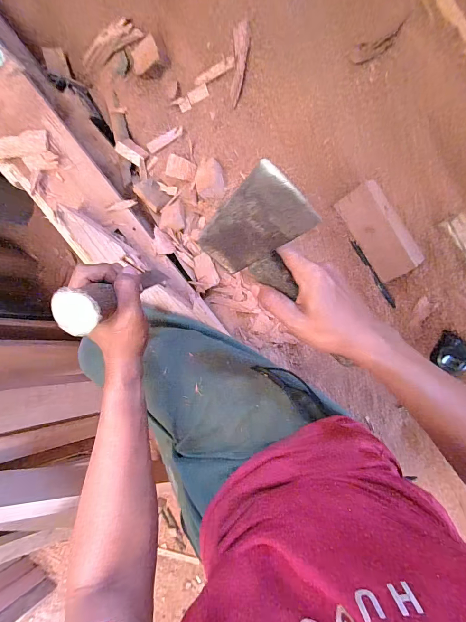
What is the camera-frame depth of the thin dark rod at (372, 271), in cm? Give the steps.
Edges: (352, 240), (395, 308)
Physical span across the view: about 14.8 cm
Span in the image = sqrt((395 - 352)^2 + (308 - 240)^2) = 80 px
Focal length: about 310 px
Depth = focal length * physical span / span in the image = 310 * 14.8 / 80 = 57.4 cm
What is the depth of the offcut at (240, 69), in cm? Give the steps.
Edges: (240, 21), (236, 107)
Physical span across the view: about 16.3 cm
Span in the image = sqrt((240 - 236)^2 + (107 - 21)^2) = 86 px
Depth = focal length * physical span / span in the image = 310 * 16.3 / 86 = 58.8 cm
